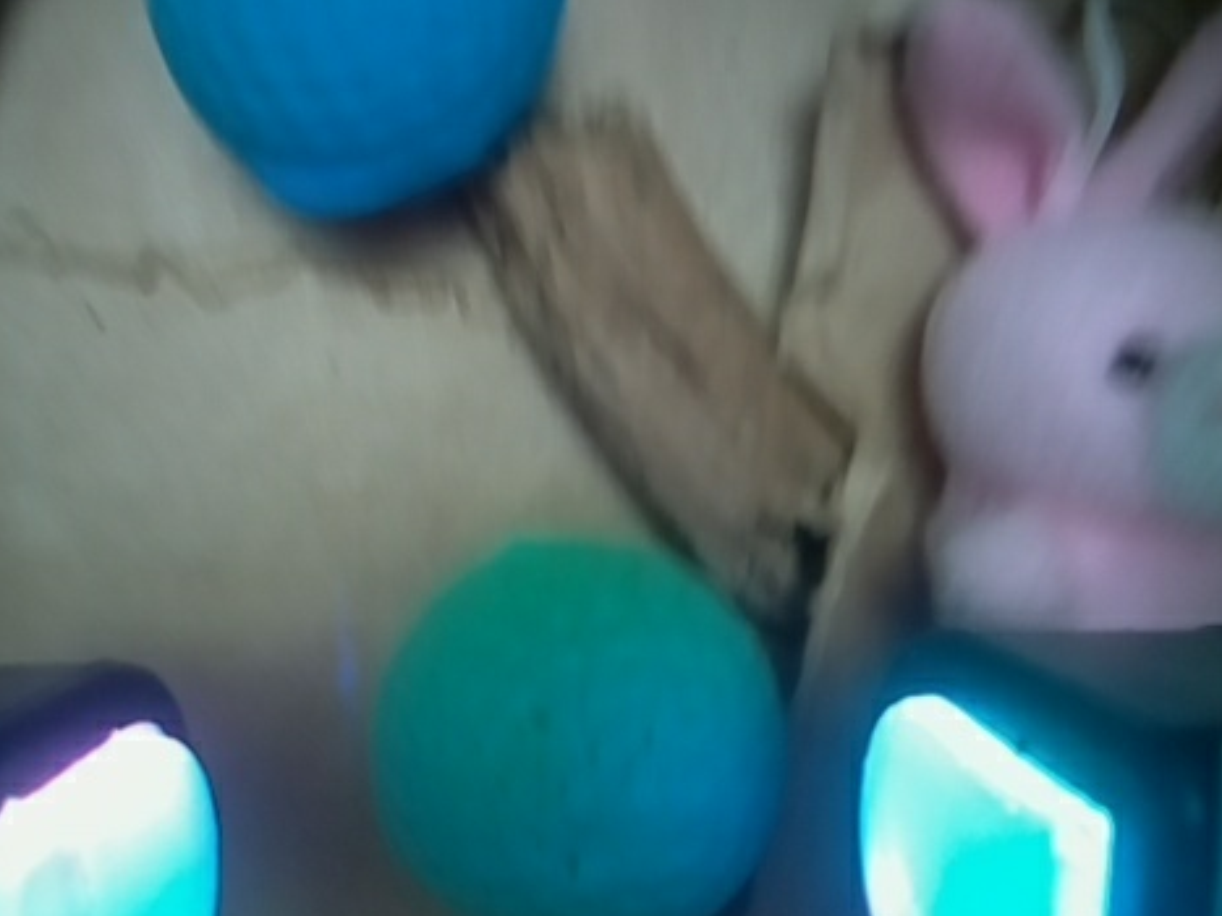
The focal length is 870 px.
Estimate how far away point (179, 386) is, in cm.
10.0
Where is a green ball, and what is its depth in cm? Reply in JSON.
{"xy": [579, 726], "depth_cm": 7.1}
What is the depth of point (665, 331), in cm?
8.7
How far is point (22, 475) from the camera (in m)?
0.099
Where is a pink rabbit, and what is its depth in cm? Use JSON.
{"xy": [1139, 404], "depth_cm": 7.3}
